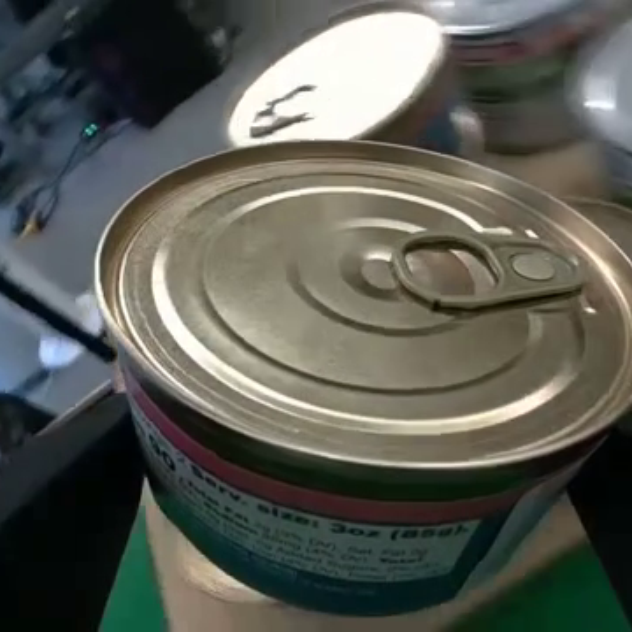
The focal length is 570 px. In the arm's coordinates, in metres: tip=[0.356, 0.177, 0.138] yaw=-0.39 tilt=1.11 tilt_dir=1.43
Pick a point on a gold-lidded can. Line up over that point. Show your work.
Gold-lidded can: pixel (380, 334)
Going straight down, the gripper lands at: (357, 419)
Gap right in the image ≈ 0.016 m
Gap up in the image ≈ -0.005 m (as if seen from straight overhead; perspective puts the point's pixel above the landing spot)
Image right, in the arm's axes = (cos(yaw), sin(yaw)) = (cos(-0.39), sin(-0.39)) = (0.925, -0.380)
Image up, in the arm's axes = (-sin(yaw), cos(yaw)) = (0.380, 0.925)
Move = gap right × image right + gap up × image up = 0.016 × (0.925, -0.380) + (-0.005) × (0.380, 0.925) = (0.013, -0.011) m
Goal = tip + move = (0.356, 0.177) + (0.013, -0.011) = (0.369, 0.166) m
Distance to move = √(0.013² + (-0.011)²) = 0.017 m
Lined up before the move (within 0.02 m)? 0.017 < 0.02, so yes
